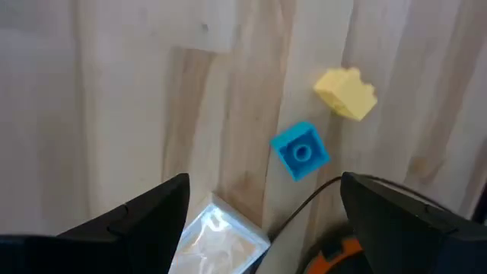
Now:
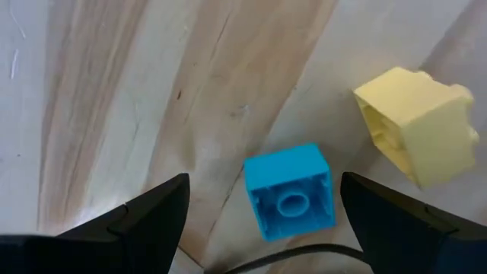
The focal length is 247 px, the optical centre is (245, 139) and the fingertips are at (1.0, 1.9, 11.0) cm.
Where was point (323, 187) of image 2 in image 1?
[314, 137]
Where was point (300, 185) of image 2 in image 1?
[302, 140]
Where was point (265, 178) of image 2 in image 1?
[283, 141]
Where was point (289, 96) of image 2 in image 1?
[281, 103]
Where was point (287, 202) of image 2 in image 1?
[299, 152]
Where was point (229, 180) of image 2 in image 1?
[264, 157]
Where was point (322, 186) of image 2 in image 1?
[313, 137]
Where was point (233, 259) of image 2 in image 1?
[282, 218]
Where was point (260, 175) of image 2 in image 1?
[281, 140]
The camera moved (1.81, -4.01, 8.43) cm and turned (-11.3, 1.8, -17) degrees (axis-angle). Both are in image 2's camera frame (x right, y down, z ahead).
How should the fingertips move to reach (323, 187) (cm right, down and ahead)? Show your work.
Same point in image 1: (314, 137)
Lens distortion: small
Without the rotation = (314, 137) rotated by (11.3, -1.8, 17) degrees = (311, 108)
Parallax in y = 108 − 187 = -79 px
Pixels from centre = 108 − 139 = -31 px
Depth = (focal length × move down − pixels from centre × move ahead) / parallax = (247 × (-4.01) − (-31) × 8.43) / (-79) = (-990.47 − (-261.33)) / (-79) = -729.14 / (-79) = 9.2 cm
Right of the camera = (x − centre x) × depth / focal length = (323 − 245) × 9.2 / 247 = 2.9 cm
Down from the camera = (y − centre y) × depth / focal length = (187 − 139) × 9.2 / 247 = 1.8 cm
Offset = (right, down, depth) − fingertips = (2.9, 1.8, 9.2) − (1.0, 1.9, 11.0) = (1.9, -0.1, -1.8) cm
Between the fingers? yes
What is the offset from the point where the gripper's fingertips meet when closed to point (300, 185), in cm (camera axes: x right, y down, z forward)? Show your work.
Same point in image 1: (302, 140)
Lens distortion: small
Without the rotation = (302, 140) rotated by (11.3, -1.8, 17) degrees = (299, 107)
Parallax in y = 107 − 185 = -78 px
Pixels from centre = 107 − 139 = -32 px
Depth = (focal length × move down − pixels from centre × move ahead) / parallax = (247 × (-4.01) − (-32) × 8.43) / (-78) = (-990.47 − (-269.76)) / (-78) = -720.71 / (-78) = 9.2 cm
Right of the camera = (x − centre x) × depth / focal length = (300 − 245) × 9.2 / 247 = 2.0 cm
Down from the camera = (y − centre y) × depth / focal length = (185 − 139) × 9.2 / 247 = 1.7 cm
Offset = (right, down, depth) − fingertips = (2.0, 1.7, 9.2) − (1.0, 1.9, 11.0) = (1.0, -0.2, -1.8) cm
Between the fingers? yes
